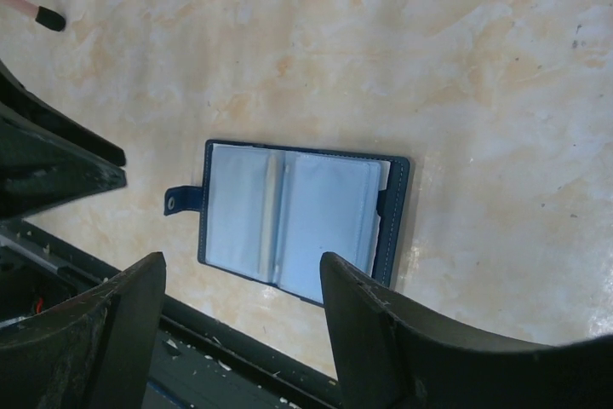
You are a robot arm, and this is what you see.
Operator: what is distance of the card holder seen at 293,204 to the camera
[A] 5.5 in [B] 9.9 in
Robot: [B] 9.9 in
Operator: Would lining up on the card holder seen at 293,204 mean heading right?
[A] Yes [B] No
Robot: [A] Yes
